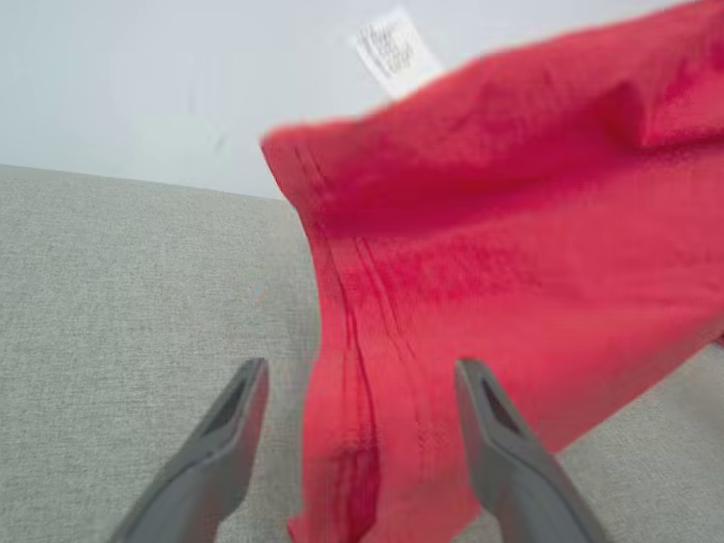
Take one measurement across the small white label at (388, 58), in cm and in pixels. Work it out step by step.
Actual span ≈ 6.9 cm
Endpoints: (369, 72), (421, 36)
Apparent span = sqrt((421 - 369)^2 + (72 - 36)^2) = 63 px
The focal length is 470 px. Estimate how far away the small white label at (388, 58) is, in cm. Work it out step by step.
Depth = focal length * actual span / apparent span = 470 * 6.9 / 63 = 51.5 cm
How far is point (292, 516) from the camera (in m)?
0.185
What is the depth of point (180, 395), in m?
0.211
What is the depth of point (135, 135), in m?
0.468
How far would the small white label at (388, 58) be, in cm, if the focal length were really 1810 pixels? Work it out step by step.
Depth = focal length * actual span / apparent span = 1810 * 6.9 / 63 = 198.2 cm
